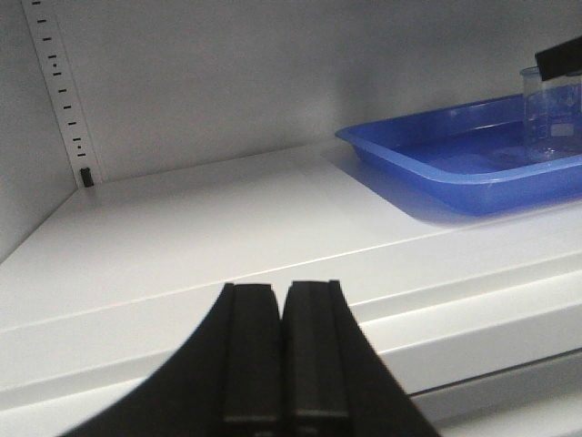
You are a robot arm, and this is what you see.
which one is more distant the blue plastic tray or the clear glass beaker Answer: The blue plastic tray.
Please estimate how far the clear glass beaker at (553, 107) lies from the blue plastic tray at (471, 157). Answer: 8.1 cm.
